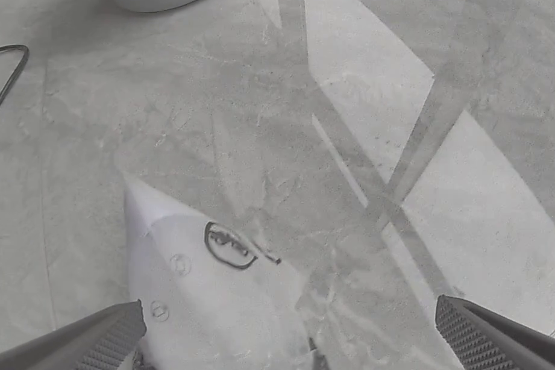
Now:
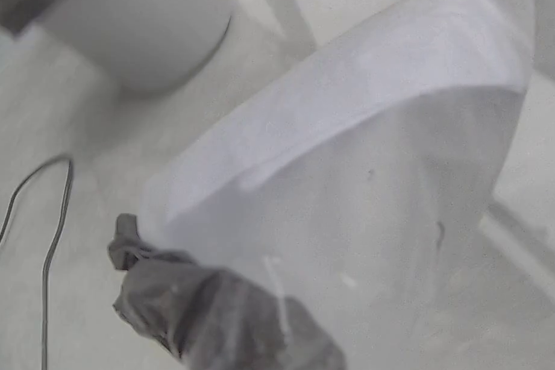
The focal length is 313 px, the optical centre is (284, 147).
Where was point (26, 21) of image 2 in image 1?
out of view
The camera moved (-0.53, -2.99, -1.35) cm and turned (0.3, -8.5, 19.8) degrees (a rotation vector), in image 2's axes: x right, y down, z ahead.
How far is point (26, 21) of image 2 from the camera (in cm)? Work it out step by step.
Same point in image 1: out of view, so can't triangulate
Depth by eye ≈ 21.7 cm
